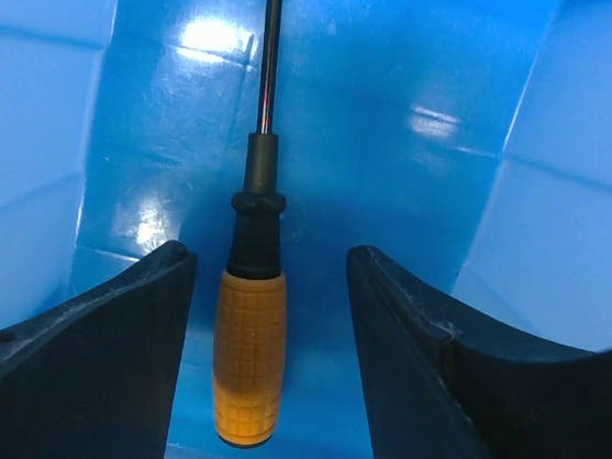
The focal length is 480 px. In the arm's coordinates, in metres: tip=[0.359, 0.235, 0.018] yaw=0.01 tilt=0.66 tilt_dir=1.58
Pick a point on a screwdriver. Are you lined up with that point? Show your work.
Screwdriver: at (249, 355)
Going straight down, the gripper lands at: (267, 253)
Error right in the image ≈ -0.005 m
Error up in the image ≈ -0.027 m
Image right, in the arm's axes = (cos(yaw), sin(yaw)) = (cos(0.01), sin(0.01)) = (1.000, 0.010)
Image up, in the arm's axes = (-sin(yaw), cos(yaw)) = (-0.010, 1.000)
Move = error right × image right + error up × image up = -0.005 × (1.000, 0.010) + (-0.027) × (-0.010, 1.000) = (-0.005, -0.027) m
Goal = tip + move = (0.359, 0.235) + (-0.005, -0.027) = (0.354, 0.208) m
Distance to move = √((-0.005)² + (-0.027)²) = 0.027 m
Lined up (within 0.02 m)? 0.027 ≥ 0.02, so no
